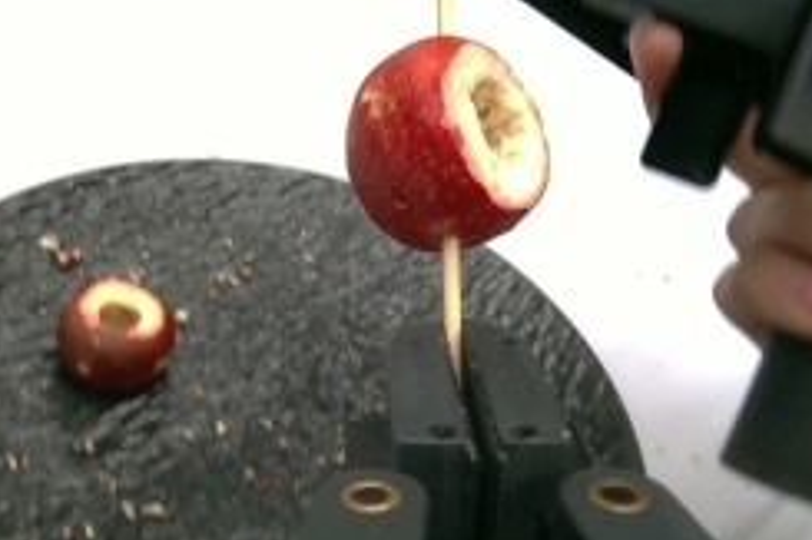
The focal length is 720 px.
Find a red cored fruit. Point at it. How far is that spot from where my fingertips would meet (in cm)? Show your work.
Where the fingertips would meet: pixel (439, 389), depth ≈ 11.4 cm
Red cored fruit: pixel (449, 147), depth ≈ 8.3 cm
Ahead = object depth - fingertip depth = 8.3 - 11.4 = -3.1 cm
Right of the fingertips ≈ -0.1 cm
Down from the fingertips ≈ -3.0 cm
Distance = sqrt(ahead^2 + right^2 + down^2) = sqrt((-3.1)^2 + (-0.1)^2 + (-3.0)^2) = 4.3 cm
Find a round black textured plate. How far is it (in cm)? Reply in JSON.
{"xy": [18, 498], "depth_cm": 16.1}
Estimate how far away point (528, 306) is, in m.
0.250
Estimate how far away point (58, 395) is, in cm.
18.4
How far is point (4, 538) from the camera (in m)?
0.152
